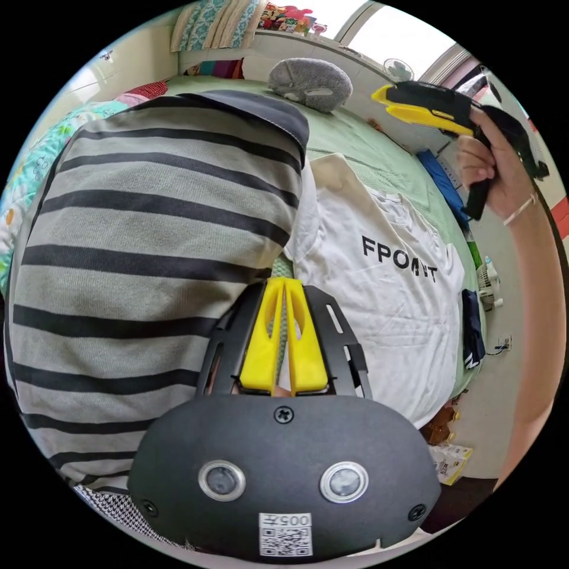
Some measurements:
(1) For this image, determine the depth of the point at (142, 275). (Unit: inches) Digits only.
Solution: 3.0
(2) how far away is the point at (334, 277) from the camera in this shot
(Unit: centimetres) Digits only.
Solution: 28.5
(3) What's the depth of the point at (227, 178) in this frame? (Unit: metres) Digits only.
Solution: 0.108
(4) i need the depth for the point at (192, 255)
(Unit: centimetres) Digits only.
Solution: 9.4
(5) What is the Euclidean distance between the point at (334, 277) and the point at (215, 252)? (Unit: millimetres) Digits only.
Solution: 224
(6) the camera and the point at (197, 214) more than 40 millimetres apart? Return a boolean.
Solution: true
